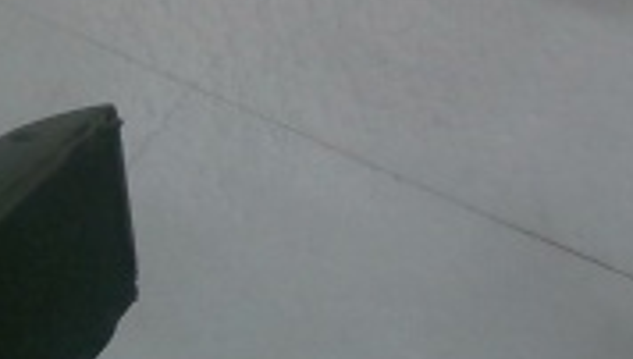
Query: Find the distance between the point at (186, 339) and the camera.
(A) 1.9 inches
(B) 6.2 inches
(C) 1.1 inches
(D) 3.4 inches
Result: (B)
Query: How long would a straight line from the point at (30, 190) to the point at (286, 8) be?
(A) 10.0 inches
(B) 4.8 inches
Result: (B)
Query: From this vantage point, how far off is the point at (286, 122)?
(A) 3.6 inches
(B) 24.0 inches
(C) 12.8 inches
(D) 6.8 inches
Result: (D)
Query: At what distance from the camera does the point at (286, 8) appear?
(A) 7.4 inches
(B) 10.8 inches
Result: (A)
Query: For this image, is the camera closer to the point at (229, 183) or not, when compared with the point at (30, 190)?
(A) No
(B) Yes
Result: (A)
